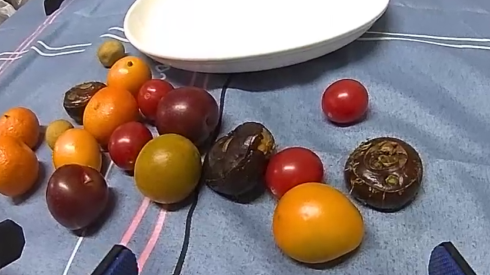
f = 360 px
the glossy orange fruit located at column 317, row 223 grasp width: 3.8 cm
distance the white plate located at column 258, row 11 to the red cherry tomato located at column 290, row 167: 22.7 cm
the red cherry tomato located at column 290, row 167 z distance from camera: 18.1 cm
